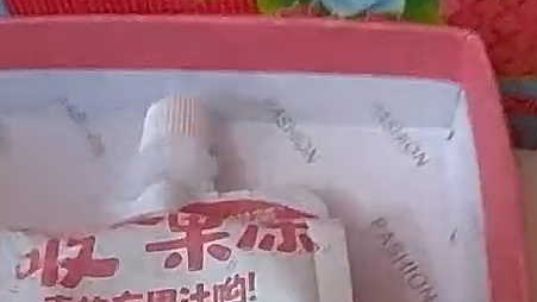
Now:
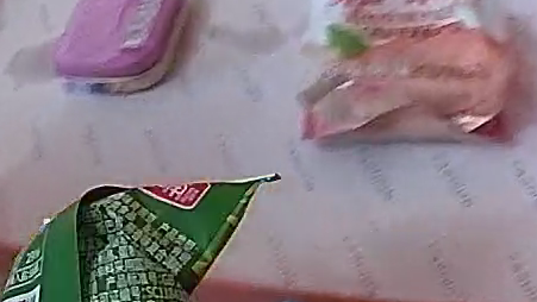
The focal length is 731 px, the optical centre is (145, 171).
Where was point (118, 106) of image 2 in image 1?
out of view
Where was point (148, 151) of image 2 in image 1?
out of view
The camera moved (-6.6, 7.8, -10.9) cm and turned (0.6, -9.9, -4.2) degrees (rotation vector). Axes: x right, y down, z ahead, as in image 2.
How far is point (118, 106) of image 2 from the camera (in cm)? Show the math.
Match in image 1: out of view, so can't triangulate
Depth by eye ≈ 28.8 cm
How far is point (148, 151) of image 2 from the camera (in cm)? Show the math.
Match in image 1: out of view, so can't triangulate
Depth by eye ≈ 27.1 cm
